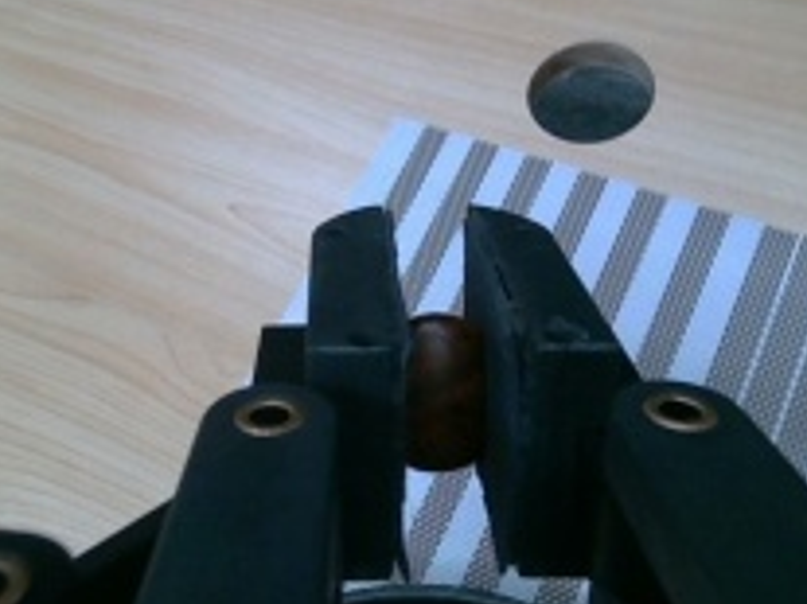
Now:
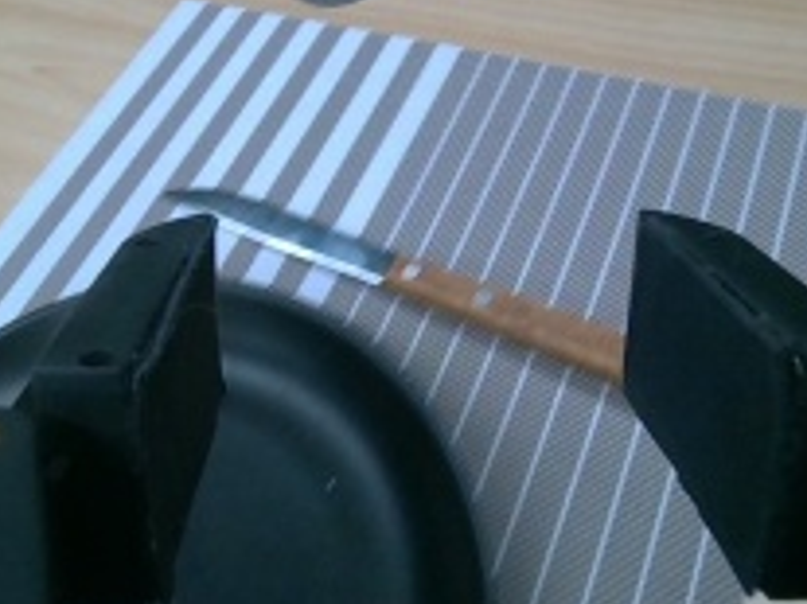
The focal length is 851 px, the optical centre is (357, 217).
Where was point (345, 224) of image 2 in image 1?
hidden
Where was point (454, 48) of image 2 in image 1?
[754, 223]
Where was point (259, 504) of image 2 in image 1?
out of view
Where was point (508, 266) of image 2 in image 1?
out of view
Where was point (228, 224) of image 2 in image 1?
hidden
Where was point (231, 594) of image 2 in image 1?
out of view
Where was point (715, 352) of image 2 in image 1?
on the gripper
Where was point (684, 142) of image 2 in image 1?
out of view
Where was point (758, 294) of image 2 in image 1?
on the gripper
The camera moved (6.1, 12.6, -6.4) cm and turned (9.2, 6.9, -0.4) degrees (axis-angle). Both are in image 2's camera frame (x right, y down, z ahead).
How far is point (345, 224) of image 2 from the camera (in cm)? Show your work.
Same point in image 1: hidden, so can't triangulate
Estimated depth ≈ 32.7 cm
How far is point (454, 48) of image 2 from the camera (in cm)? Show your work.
Same point in image 1: (754, 223)
Lens distortion: small
Corrected for the turn = (754, 223) rotated by (-9.2, -6.9, 0.4) degrees = (639, 360)
Parallax in y = 360 - 48 = 312 px
Pixels from centre = 360 - 217 = 143 px
Depth = (focal length * move down - pixels from centre * move ahead) / parallax = (851 * 12.6 - 143 * (-6.4)) / 312 = (10722.6 - (-915.2)) / 312 = 11637.8 / 312 = 37.3 cm
